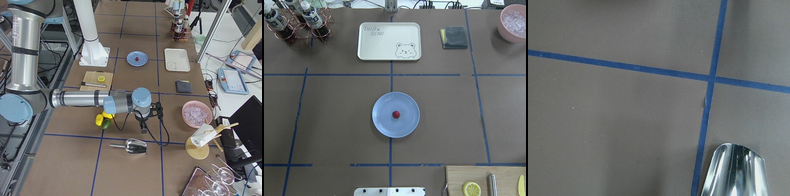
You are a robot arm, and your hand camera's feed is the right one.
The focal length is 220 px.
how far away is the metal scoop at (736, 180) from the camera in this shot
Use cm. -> 32.7 centimeters.
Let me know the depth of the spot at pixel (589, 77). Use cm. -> 36.4 centimeters.
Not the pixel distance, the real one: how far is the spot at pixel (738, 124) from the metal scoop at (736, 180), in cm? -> 8.4 centimeters.
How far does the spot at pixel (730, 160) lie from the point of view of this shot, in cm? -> 33.3 centimeters.
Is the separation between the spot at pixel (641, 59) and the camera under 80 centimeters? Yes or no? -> Yes.
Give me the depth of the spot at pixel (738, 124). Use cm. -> 34.2 centimeters.
